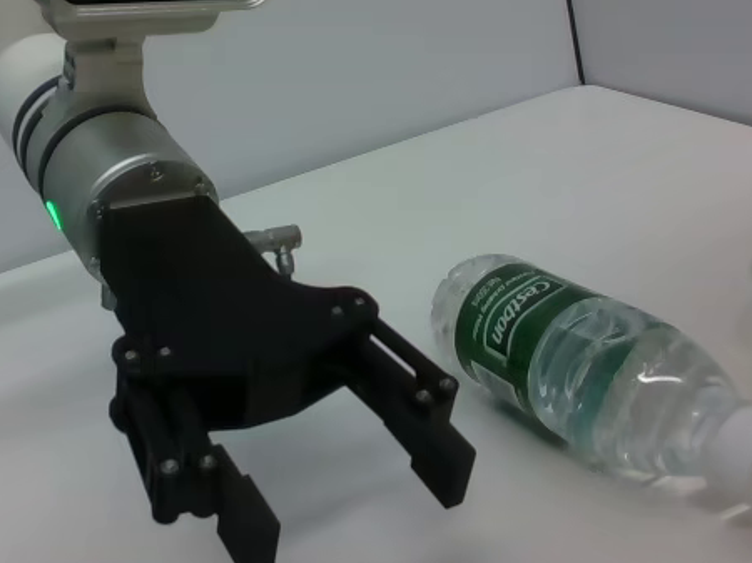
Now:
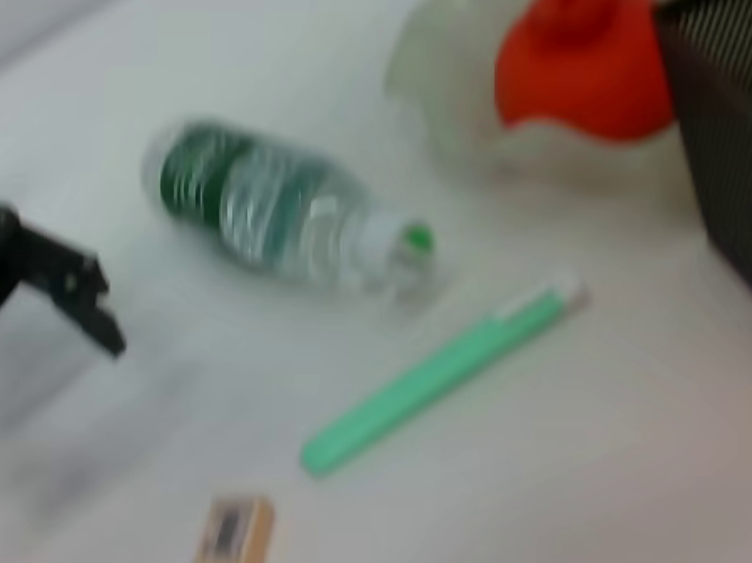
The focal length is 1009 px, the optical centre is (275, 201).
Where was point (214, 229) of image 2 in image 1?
[516, 381]
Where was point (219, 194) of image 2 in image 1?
[536, 340]
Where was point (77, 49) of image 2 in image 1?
[359, 177]
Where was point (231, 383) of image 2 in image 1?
[505, 561]
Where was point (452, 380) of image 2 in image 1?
out of view
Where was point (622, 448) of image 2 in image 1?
out of view
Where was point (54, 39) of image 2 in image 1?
[335, 163]
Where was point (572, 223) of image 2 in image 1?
out of view
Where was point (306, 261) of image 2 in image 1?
[631, 445]
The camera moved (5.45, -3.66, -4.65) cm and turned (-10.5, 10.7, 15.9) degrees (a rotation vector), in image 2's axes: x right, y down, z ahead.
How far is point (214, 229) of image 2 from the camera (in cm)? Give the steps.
In image 1: (516, 381)
Lens distortion: small
With the camera's turn undone = (516, 381) rotated by (10.5, -10.7, -15.9) degrees = (337, 149)
Parallax in x = 337 − 214 = 123 px
Pixels from centre = 337 − 275 = 62 px
Depth = (focal length × move right − pixels from centre × move ahead) / parallax = (1009 × 5.45 − 62 × (-4.65)) / 123 = (5499.05 − (-288.3)) / 123 = 5787.35 / 123 = 47.1 cm
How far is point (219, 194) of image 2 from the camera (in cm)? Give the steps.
In image 1: (536, 340)
Lens distortion: small
With the camera's turn undone = (536, 340) rotated by (10.5, -10.7, -15.9) degrees = (345, 106)
Parallax in x = 345 − 219 = 126 px
Pixels from centre = 345 − 275 = 70 px
Depth = (focal length × move right − pixels from centre × move ahead) / parallax = (1009 × 5.45 − 70 × (-4.65)) / 126 = (5499.05 − (-325.5)) / 126 = 5824.55 / 126 = 46.2 cm
